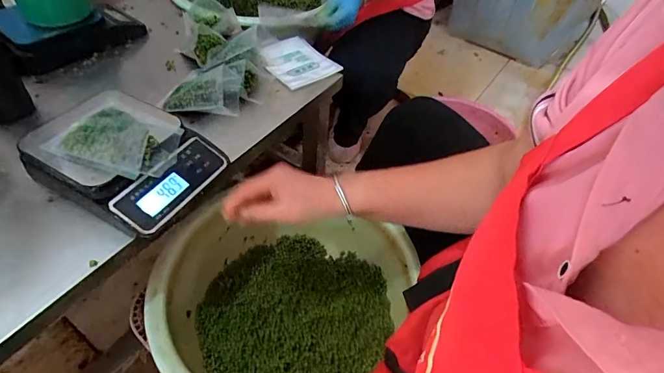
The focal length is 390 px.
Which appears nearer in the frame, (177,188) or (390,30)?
(177,188)

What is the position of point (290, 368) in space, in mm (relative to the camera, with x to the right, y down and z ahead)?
(-58, 256, 557)

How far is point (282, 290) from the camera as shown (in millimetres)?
650

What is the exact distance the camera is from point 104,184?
0.437 metres

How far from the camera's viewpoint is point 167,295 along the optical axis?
0.543m

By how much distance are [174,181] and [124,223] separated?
74 millimetres

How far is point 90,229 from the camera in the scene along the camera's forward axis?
46.0 cm

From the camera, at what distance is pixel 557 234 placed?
0.743 feet

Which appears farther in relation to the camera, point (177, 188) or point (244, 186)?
point (177, 188)

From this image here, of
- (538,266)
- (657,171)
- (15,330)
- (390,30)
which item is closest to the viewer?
(657,171)

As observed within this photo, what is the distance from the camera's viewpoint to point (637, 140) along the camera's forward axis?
18.2 centimetres

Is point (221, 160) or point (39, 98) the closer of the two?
point (221, 160)

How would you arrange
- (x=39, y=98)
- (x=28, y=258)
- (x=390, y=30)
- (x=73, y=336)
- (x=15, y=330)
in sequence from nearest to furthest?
1. (x=15, y=330)
2. (x=28, y=258)
3. (x=39, y=98)
4. (x=73, y=336)
5. (x=390, y=30)

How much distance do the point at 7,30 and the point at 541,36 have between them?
1708 millimetres

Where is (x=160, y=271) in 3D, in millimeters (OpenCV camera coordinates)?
(-233, 116, 536)

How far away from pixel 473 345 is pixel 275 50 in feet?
2.035

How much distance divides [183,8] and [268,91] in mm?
322

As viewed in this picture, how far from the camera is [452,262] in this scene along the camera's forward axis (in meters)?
0.493

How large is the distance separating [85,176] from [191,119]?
184 millimetres

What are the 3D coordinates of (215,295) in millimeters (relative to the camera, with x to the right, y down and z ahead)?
(-189, 176, 640)

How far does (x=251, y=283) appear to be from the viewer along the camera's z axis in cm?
65.5

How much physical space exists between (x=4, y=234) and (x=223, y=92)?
1.042 feet

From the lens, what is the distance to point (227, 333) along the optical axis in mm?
599
